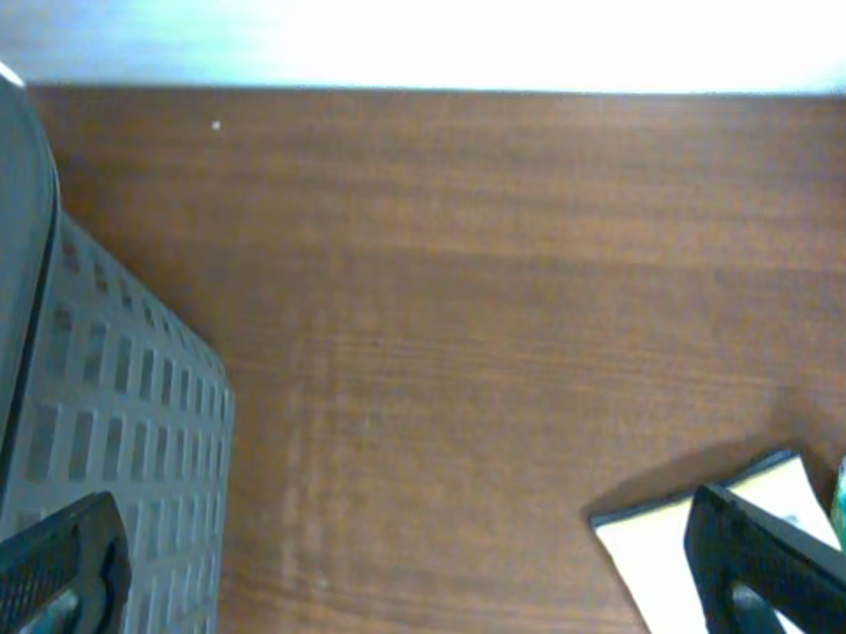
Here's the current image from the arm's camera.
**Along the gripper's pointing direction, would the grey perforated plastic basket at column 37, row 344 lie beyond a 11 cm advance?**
No

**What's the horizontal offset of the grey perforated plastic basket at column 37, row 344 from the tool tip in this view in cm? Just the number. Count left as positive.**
11.5

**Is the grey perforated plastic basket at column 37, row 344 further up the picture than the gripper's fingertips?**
Yes

